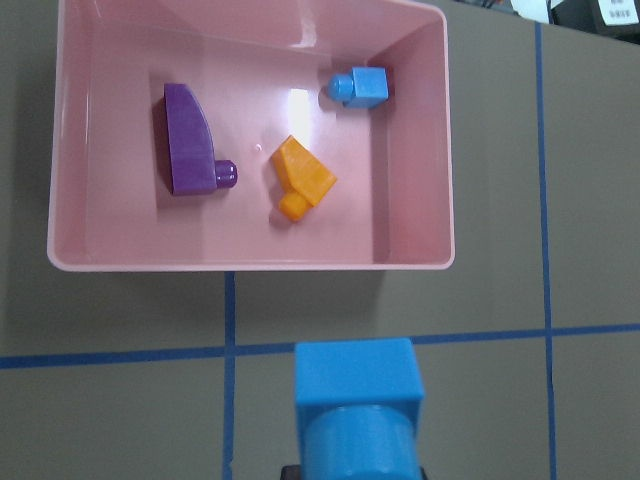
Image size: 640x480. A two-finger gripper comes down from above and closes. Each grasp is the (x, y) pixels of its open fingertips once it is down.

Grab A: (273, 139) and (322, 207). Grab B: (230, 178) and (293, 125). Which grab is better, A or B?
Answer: A

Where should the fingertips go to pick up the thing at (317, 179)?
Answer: [[263, 145], [313, 217]]

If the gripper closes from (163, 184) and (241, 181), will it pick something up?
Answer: Yes

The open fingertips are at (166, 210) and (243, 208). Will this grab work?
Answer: No

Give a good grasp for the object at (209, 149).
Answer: [[155, 145], [219, 144]]

